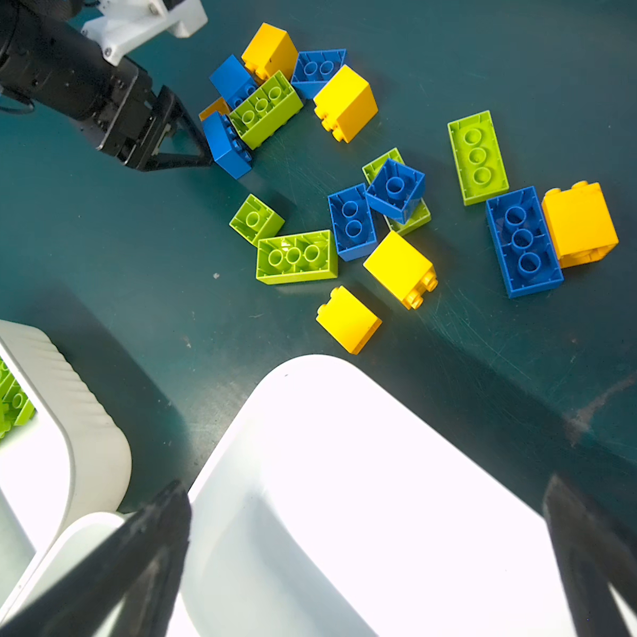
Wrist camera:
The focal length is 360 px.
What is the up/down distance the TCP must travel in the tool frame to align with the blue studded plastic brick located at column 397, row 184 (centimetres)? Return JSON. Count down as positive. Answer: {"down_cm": -3.8}
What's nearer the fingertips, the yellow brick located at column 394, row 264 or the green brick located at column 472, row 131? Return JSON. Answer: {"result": "yellow brick"}
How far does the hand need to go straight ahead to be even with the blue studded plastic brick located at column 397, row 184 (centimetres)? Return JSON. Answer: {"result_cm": 20.4}
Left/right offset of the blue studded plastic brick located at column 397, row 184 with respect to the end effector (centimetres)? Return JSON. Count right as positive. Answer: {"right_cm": 3.0}
